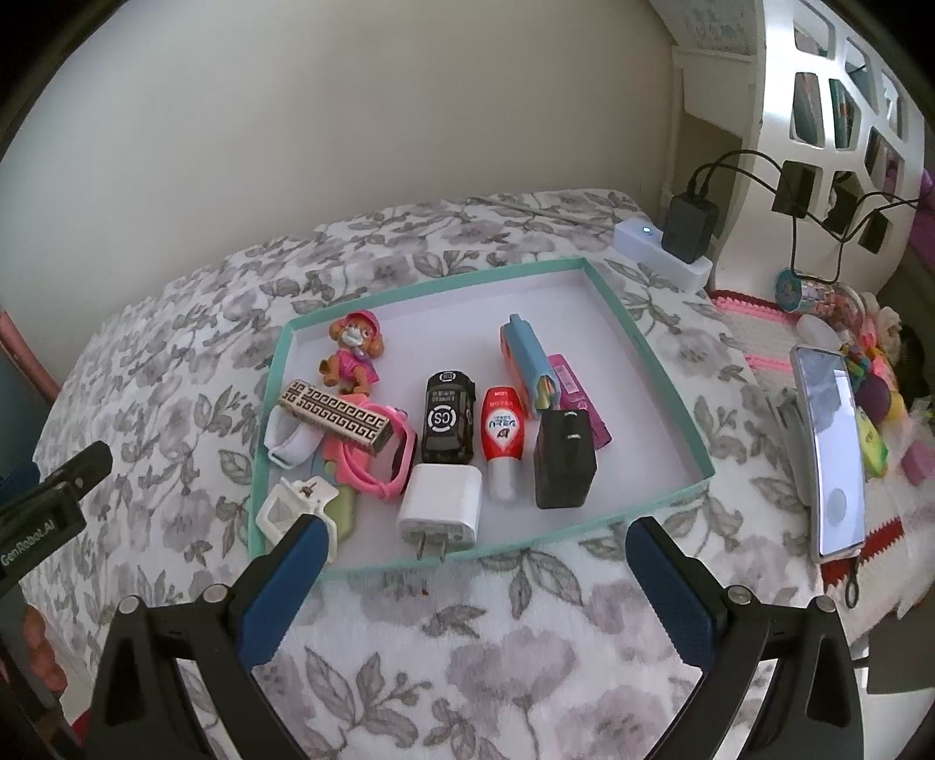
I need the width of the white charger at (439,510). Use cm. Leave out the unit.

4.1

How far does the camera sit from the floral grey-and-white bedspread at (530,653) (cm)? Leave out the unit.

16.5

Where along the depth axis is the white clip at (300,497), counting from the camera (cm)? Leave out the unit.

18.3

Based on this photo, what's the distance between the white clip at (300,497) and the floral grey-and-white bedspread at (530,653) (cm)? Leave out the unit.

15.6

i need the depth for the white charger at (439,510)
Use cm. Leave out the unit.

18.0

